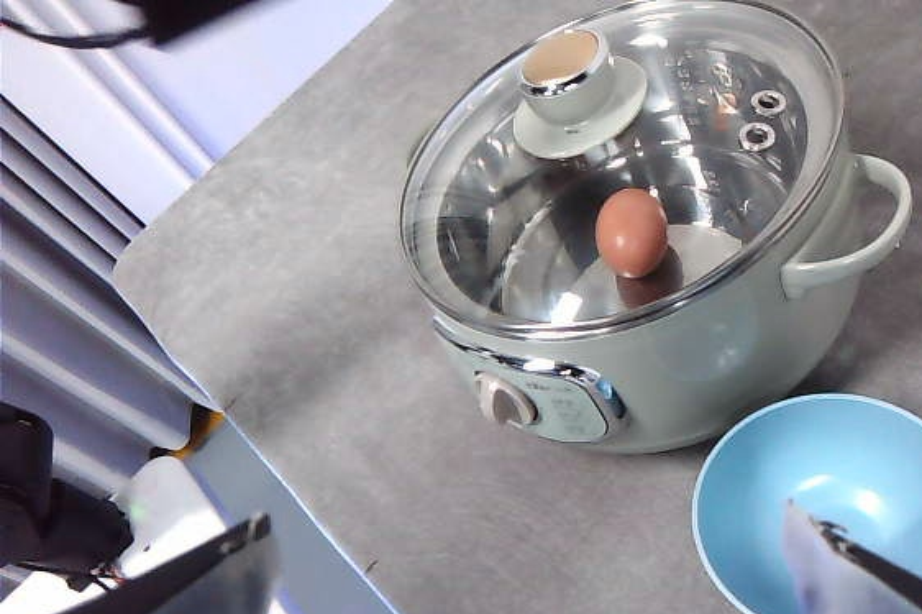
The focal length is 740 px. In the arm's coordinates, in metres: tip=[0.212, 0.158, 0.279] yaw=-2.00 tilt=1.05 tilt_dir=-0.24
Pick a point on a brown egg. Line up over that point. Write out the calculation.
Brown egg: at (632, 220)
Where the gripper would land: below the picture
Gap right in the picture ≈ 0.003 m
Gap up in the picture ≈ 0.268 m
Picture right, in the arm's axes = (cos(yaw), sin(yaw)) = (cos(-2.00), sin(-2.00)) = (-0.416, -0.909)
Picture up, in the arm's axes = (-sin(yaw), cos(yaw)) = (0.909, -0.416)
Move = gap right × picture right + gap up × picture up = 0.003 × (-0.416, -0.909) + 0.268 × (0.909, -0.416) = (0.242, -0.114) m
New position = tip + move = (0.212, 0.158) + (0.242, -0.114) = (0.454, 0.044) m
Distance to move = √(0.242² + (-0.114)²) = 0.268 m
Lined up before the move (within 0.02 m)? 0.268 ≥ 0.02, so no
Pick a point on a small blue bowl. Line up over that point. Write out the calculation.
Small blue bowl: at (858, 460)
Where the gripper would land: below the picture
Gap right in the picture ≈ 0.093 m
Gap up in the picture ≈ 0.138 m
Picture right, in the arm's axes = (cos(yaw), sin(yaw)) = (cos(-2.00), sin(-2.00)) = (-0.416, -0.909)
Picture up, in the arm's axes = (-sin(yaw), cos(yaw)) = (0.909, -0.416)
Move = gap right × picture right + gap up × picture up = 0.093 × (-0.416, -0.909) + 0.138 × (0.909, -0.416) = (0.087, -0.142) m
New position = tip + move = (0.212, 0.158) + (0.087, -0.142) = (0.299, 0.016) m
Distance to move = √(0.087² + (-0.142)²) = 0.167 m
Lined up before the move (within 0.02 m)? 0.167 ≥ 0.02, so no
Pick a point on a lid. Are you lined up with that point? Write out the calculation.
Lid: at (706, 105)
Where the gripper would land: below the picture
Gap right in the picture ≈ 0.054 m
Gap up in the picture ≈ 0.331 m
Picture right, in the arm's axes = (cos(yaw), sin(yaw)) = (cos(-2.00), sin(-2.00)) = (-0.416, -0.909)
Picture up, in the arm's axes = (-sin(yaw), cos(yaw)) = (0.909, -0.416)
Move = gap right × picture right + gap up × picture up = 0.054 × (-0.416, -0.909) + 0.331 × (0.909, -0.416) = (0.278, -0.187) m
New position = tip + move = (0.212, 0.158) + (0.278, -0.187) = (0.490, -0.029) m
Distance to move = √(0.278² + (-0.187)²) = 0.335 m
Lined up (within 0.02 m)? 0.335 ≥ 0.02, so no
